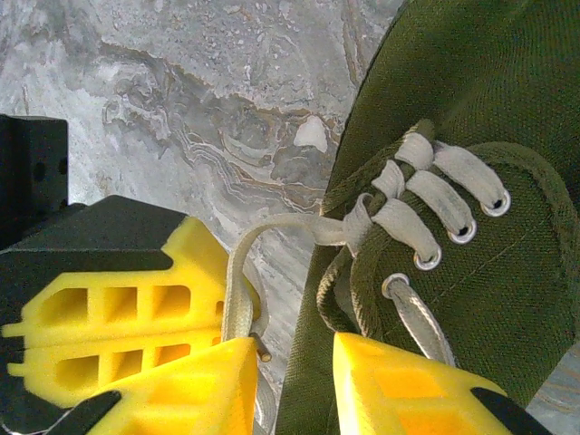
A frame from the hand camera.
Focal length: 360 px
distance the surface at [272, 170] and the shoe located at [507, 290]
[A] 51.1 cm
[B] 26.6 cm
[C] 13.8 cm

C

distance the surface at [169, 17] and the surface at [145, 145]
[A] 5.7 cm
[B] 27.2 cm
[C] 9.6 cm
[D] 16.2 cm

C

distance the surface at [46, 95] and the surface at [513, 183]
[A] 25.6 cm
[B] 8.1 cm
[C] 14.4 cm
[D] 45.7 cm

D

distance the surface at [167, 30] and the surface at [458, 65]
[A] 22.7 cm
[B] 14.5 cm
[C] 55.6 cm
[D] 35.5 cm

A

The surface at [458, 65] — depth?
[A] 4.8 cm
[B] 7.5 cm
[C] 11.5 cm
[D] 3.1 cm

C

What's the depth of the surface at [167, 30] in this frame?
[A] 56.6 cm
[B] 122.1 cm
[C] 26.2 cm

C

